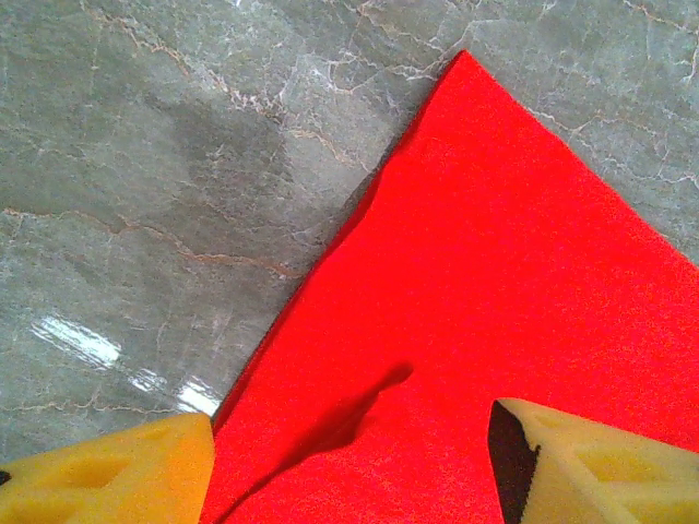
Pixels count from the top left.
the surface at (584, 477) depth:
6.0 cm
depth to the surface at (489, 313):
15.5 cm
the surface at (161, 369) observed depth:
13.5 cm
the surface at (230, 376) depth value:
14.1 cm
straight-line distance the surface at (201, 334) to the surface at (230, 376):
1.8 cm
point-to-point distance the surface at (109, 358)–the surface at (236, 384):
3.9 cm
